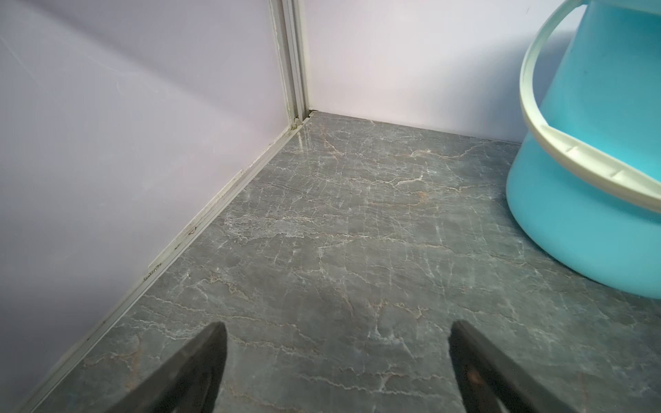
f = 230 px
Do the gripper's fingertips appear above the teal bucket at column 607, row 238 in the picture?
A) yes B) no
B
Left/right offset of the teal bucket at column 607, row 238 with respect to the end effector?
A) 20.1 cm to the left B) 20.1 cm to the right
B
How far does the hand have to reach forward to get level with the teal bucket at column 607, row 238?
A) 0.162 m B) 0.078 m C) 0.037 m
B
